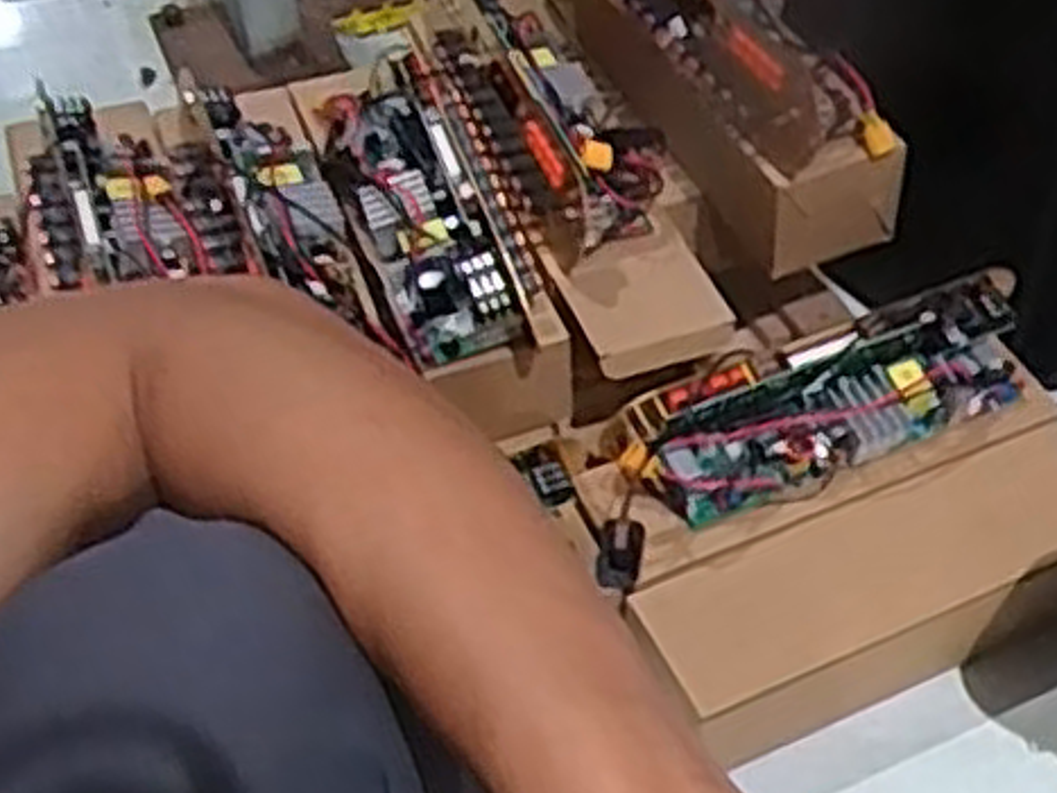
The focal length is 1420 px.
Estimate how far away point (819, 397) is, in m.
0.834
